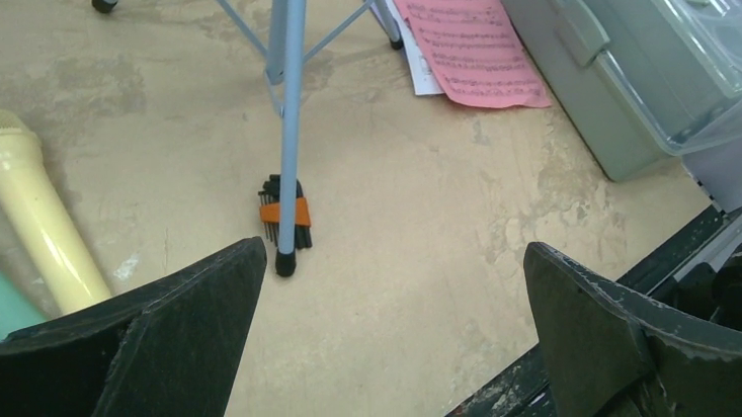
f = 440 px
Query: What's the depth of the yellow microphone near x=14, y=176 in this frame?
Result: Depth: 0.343 m.
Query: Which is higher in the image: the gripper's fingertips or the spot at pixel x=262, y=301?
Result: The gripper's fingertips are higher in the image.
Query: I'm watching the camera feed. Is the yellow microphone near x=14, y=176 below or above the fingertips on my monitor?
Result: In the 2D image, the yellow microphone near x=14, y=176 is above the fingertips.
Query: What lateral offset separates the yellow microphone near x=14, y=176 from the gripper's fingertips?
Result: About 0.311 m to the left, I think.
